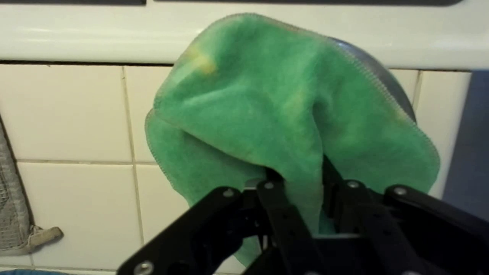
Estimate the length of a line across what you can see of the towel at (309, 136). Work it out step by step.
Actual size ≈ 17.1 cm
Edges: (158, 89), (437, 177)
Size in the image = √((437 − 158)² + (177 − 89)²) = 293 px
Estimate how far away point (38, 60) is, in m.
0.223
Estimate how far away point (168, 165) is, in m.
0.158
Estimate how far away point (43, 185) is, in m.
0.245
